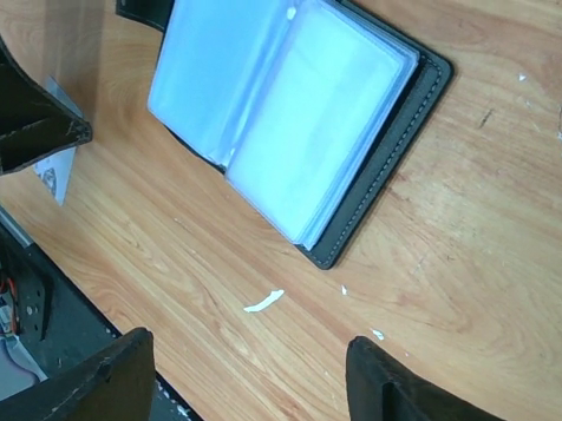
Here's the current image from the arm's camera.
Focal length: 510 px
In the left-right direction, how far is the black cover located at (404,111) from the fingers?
6.0 cm right, more or less.

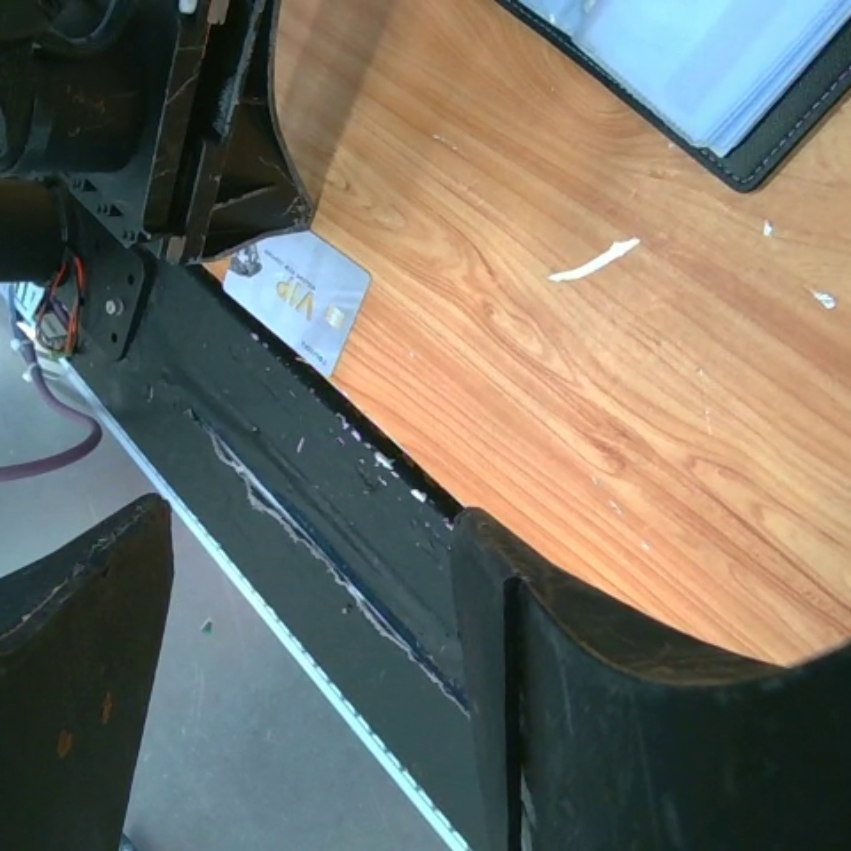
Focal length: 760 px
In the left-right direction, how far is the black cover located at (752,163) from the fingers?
12.6 cm right, more or less.

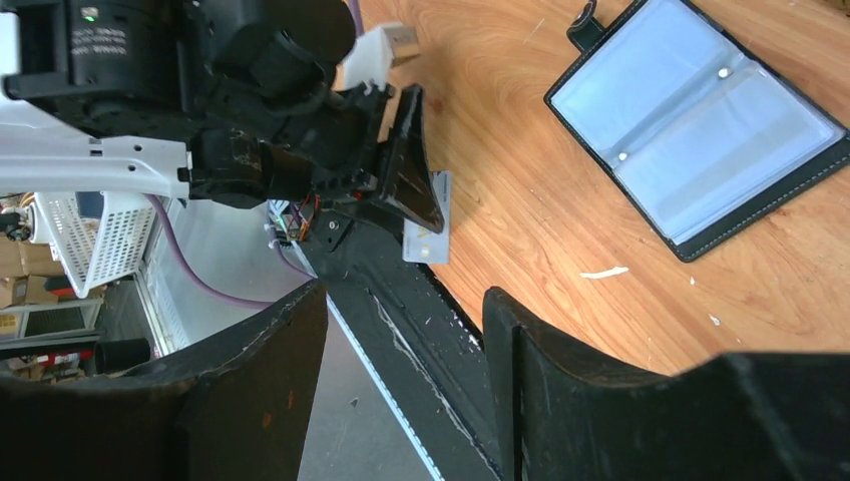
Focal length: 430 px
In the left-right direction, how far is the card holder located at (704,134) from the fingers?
17.7 cm right, more or less.

